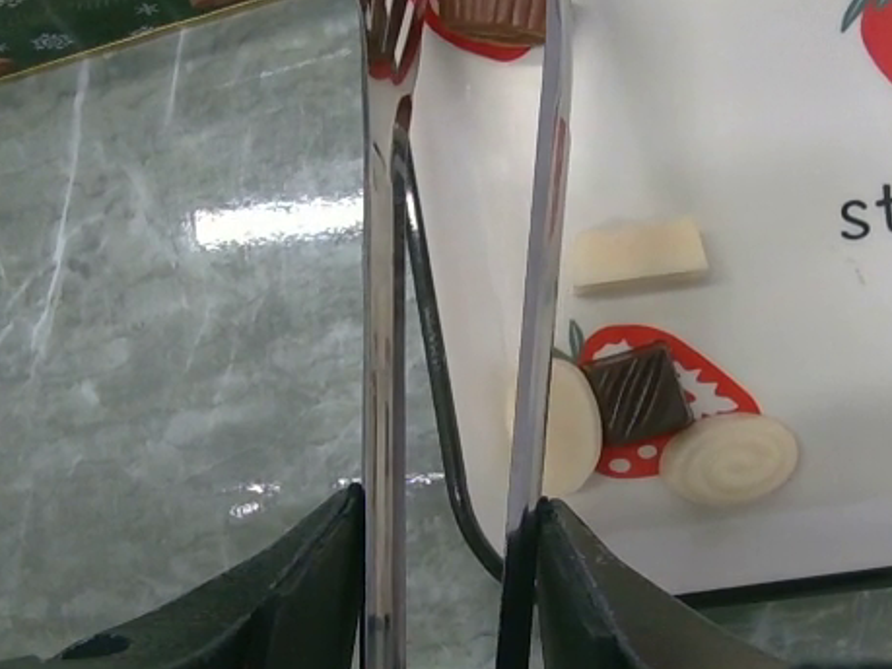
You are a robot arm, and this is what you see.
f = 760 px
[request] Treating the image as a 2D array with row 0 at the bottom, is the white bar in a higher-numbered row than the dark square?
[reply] yes
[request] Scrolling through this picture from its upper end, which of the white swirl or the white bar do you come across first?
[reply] the white bar
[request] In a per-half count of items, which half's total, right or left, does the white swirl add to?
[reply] right
